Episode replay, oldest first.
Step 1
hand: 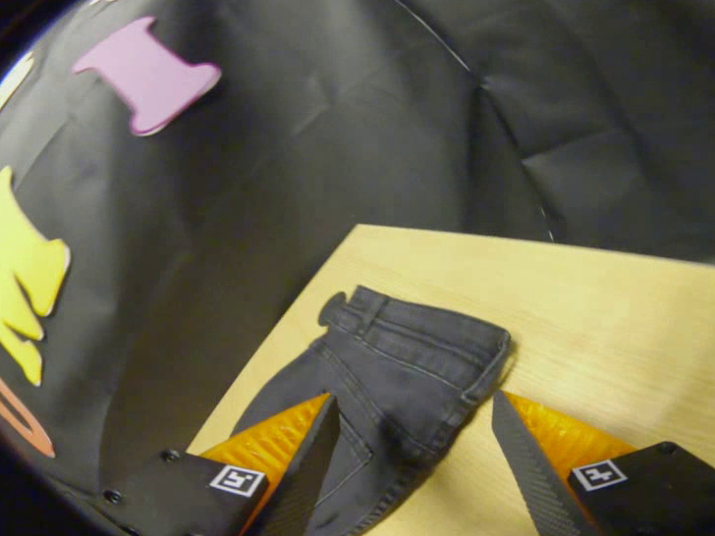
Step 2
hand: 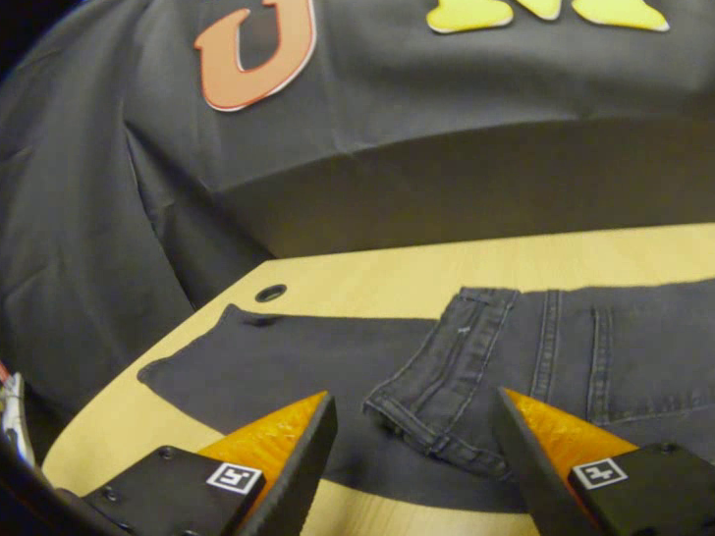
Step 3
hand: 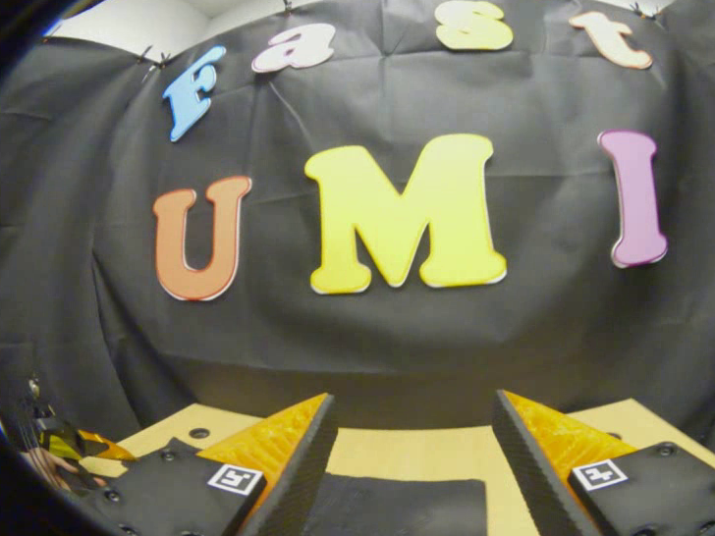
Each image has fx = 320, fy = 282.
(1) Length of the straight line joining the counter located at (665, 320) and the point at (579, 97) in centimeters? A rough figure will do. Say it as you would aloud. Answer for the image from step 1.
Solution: sixty-one centimetres
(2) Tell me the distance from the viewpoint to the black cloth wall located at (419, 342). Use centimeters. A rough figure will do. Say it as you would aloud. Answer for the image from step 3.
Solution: fifty-four centimetres
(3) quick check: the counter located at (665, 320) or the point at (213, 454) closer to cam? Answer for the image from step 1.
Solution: the point at (213, 454)
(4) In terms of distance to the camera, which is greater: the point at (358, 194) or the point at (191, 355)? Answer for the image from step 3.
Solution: the point at (191, 355)
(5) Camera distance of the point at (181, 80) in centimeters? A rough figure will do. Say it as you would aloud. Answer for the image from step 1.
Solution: thirty-five centimetres
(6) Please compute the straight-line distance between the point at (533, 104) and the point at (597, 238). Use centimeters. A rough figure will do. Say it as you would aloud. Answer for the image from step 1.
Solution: forty-three centimetres
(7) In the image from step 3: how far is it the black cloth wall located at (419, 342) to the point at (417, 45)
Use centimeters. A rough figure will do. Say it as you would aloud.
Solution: seventy-four centimetres
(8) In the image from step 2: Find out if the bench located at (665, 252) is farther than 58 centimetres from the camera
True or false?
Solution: false
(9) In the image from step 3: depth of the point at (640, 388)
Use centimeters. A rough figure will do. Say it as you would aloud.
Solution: forty-four centimetres
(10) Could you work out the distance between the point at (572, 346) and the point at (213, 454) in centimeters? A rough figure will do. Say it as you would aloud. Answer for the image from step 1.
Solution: nineteen centimetres
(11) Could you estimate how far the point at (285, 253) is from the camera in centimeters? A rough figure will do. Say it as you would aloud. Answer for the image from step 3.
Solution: sixty-four centimetres
